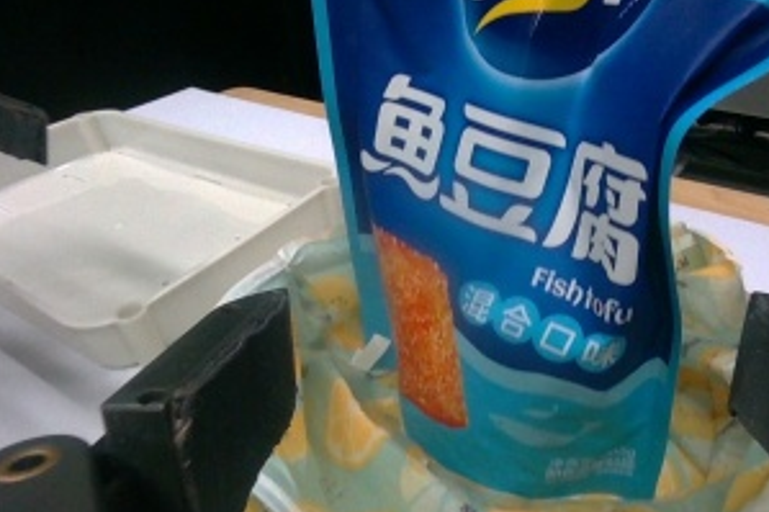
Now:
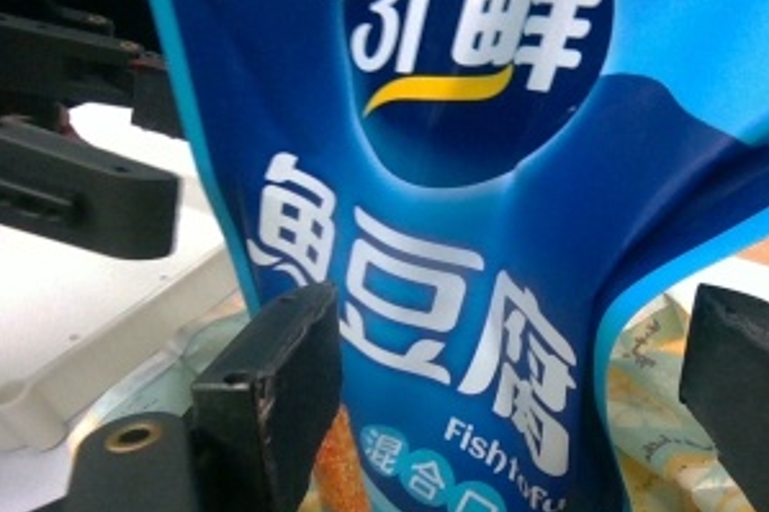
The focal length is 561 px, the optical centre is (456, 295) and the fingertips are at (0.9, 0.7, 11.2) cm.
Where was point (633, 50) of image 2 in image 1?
out of view
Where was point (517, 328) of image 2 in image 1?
[595, 179]
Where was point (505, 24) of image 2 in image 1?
out of view
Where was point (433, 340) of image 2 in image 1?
[523, 206]
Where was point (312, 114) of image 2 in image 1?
[427, 40]
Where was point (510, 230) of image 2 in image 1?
[589, 108]
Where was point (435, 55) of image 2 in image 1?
out of view
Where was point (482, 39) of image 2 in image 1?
out of view
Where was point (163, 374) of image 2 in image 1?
[277, 275]
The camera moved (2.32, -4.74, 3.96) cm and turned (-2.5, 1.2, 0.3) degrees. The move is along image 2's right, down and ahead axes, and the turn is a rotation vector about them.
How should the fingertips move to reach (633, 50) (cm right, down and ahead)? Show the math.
Same point in image 1: out of view, so can't triangulate
Estimated depth ~ 9.4 cm
Right of the camera = (x - centre x) * depth / focal length = (633 - 456) * 9.4 / 561 = 3.0 cm
Down from the camera = (y - centre y) * depth / focal length = (50 - 295) * 9.4 / 561 = -4.1 cm
From the fingertips = (right, down, depth) - fingertips = (3.0, -4.1, 9.4) - (0.9, 0.7, 11.2) = (2.1, -4.8, -1.8) cm
If I closed now, would that point be between the fingertips? no
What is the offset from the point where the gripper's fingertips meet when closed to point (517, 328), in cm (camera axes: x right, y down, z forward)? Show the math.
Same point in image 1: (595, 179)
Lens distortion: small
With the camera's turn undone = (595, 179) rotated by (2.5, -1.2, -0.3) degrees = (583, 153)
Parallax in y = 153 - 328 = -175 px
Pixels from centre = 153 - 295 = -142 px
Depth = (focal length * move down - pixels from centre * move ahead) / parallax = (561 * (-4.74) - (-142) * 3.96) / (-175) = (-2659.14 - (-562.32)) / (-175) = -2096.82 / (-175) = 12.0 cm
Right of the camera = (x - centre x) * depth / focal length = (517 - 456) * 12.0 / 561 = 1.3 cm
Down from the camera = (y - centre y) * depth / focal length = (328 - 295) * 12.0 / 561 = 0.7 cm
From the fingertips = (right, down, depth) - fingertips = (1.3, 0.7, 12.0) - (0.9, 0.7, 11.2) = (0.4, 0.0, 0.8) cm
If I closed now, would that point be between the fingertips? maybe
